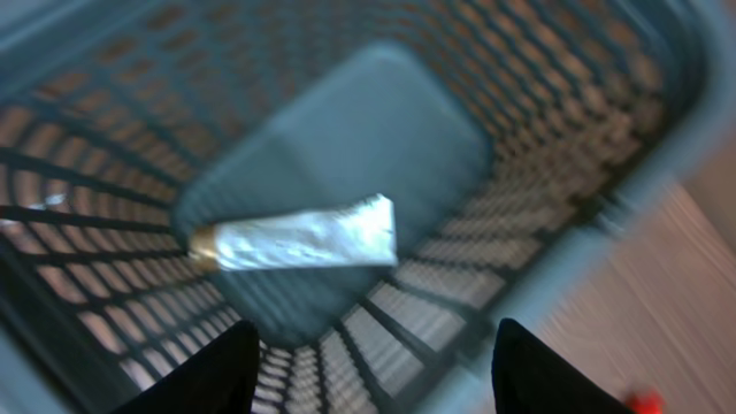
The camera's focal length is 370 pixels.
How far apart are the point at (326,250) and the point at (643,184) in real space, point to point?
11 inches
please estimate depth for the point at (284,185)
17 inches
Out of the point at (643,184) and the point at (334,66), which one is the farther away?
the point at (334,66)
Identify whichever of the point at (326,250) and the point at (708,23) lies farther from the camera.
the point at (326,250)
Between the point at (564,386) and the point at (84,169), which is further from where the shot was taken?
the point at (84,169)
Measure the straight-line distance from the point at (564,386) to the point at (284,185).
15 inches
